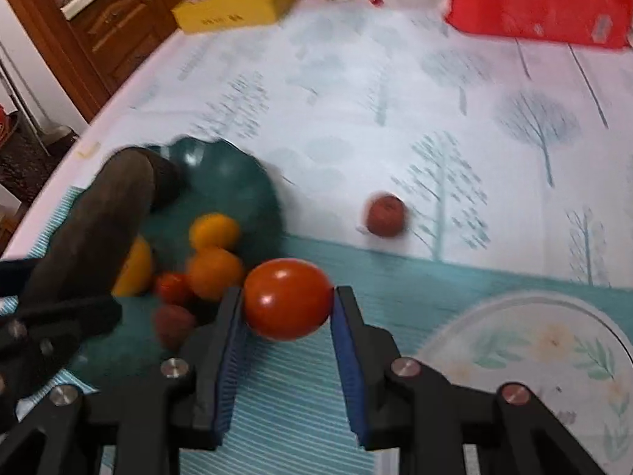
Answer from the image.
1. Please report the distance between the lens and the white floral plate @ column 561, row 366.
roughly 17.6 centimeters
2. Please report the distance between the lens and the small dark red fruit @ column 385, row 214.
roughly 25.0 centimeters
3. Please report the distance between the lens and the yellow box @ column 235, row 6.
roughly 49.9 centimeters
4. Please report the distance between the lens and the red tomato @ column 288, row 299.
roughly 10.9 centimeters
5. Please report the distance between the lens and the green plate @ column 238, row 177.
roughly 30.9 centimeters
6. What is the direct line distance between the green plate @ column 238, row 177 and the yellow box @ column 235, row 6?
roughly 33.2 centimeters
